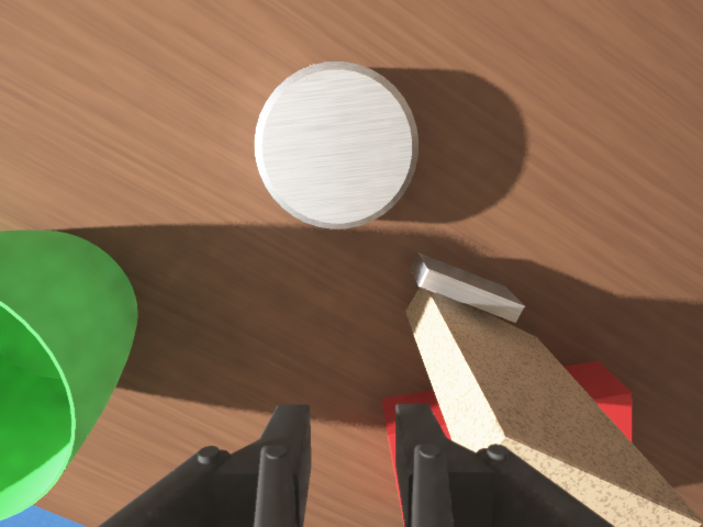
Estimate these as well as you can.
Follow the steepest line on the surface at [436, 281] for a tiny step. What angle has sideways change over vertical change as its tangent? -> 90 deg.
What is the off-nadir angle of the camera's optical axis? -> 17 deg.
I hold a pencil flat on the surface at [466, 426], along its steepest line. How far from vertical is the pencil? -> 0 deg.
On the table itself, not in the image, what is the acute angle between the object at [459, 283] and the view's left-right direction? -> 22 deg.
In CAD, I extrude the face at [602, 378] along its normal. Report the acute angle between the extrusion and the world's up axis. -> 90 deg.
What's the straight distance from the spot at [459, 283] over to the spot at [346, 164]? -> 92 mm.
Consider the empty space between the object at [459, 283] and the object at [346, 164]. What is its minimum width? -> 39 mm.
